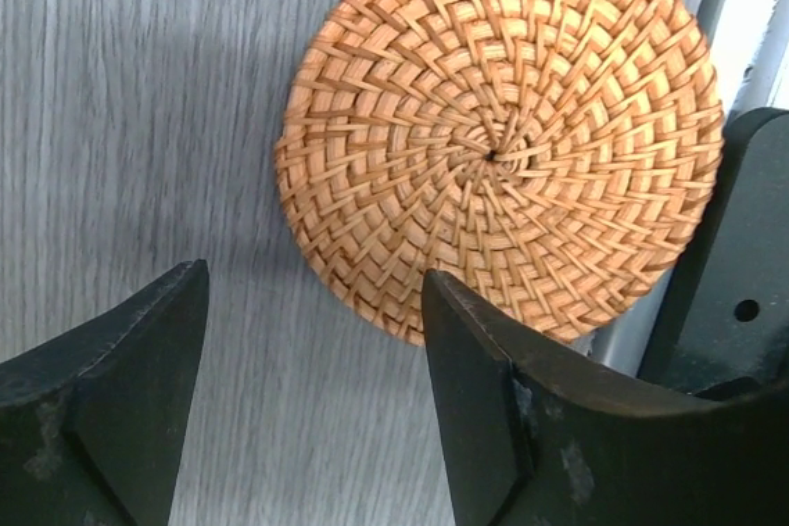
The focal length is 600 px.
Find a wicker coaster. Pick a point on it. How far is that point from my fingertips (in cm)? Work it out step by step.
Where the fingertips would meet: pixel (310, 283), depth ≈ 14.9 cm
Wicker coaster: pixel (501, 131), depth ≈ 14.8 cm
Forward = object depth - fingertip depth = 14.8 - 14.9 = -0.1 cm
Right of the fingertips ≈ 4.7 cm
Down from the fingertips ≈ -3.8 cm
Distance = √(forward² + right² + down²) = √((-0.1)² + 4.7² + (-3.8)²) = 6.0 cm
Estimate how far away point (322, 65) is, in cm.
14.5
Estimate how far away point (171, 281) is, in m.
0.132
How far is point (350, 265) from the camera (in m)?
0.157
